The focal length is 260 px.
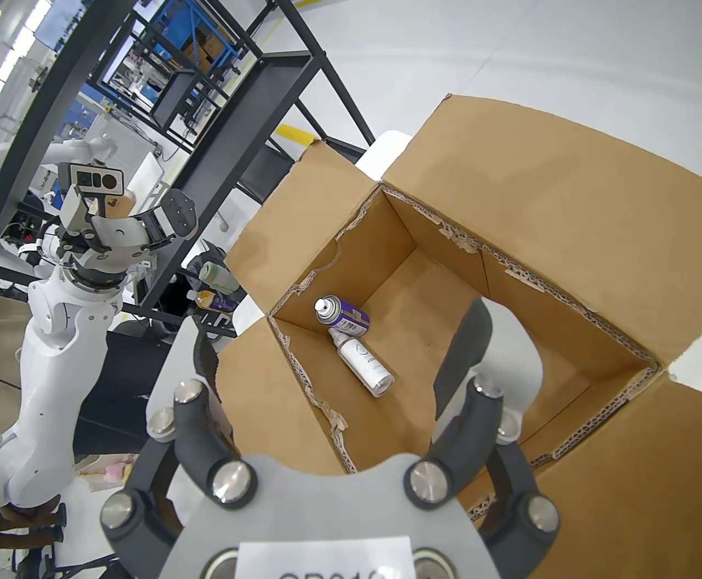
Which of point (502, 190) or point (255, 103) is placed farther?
point (255, 103)

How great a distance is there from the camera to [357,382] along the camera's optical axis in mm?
392

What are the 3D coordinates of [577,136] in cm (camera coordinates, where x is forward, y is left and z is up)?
(20.8, -19.6, 12.9)

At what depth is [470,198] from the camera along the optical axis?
251 mm

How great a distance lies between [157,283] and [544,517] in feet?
2.43

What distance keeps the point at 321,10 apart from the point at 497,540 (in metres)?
3.83

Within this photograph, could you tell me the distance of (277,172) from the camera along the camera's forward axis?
1.51 metres

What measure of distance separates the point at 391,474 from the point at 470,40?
6.732ft

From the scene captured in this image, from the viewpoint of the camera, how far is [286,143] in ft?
5.92

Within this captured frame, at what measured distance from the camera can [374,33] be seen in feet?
6.11

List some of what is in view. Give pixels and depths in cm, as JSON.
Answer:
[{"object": "white bottle", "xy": [363, 369], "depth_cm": 37.9}, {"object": "purple spray can", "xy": [343, 313], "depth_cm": 37.9}]

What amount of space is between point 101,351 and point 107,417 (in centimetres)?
52.3

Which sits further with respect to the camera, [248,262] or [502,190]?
[248,262]

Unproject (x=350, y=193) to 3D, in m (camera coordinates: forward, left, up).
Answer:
(0.342, -0.006, 0.122)

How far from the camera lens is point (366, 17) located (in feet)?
6.58

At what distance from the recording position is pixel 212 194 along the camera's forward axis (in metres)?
0.62

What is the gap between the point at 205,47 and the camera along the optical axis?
97.20 inches

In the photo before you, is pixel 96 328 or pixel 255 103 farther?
pixel 255 103
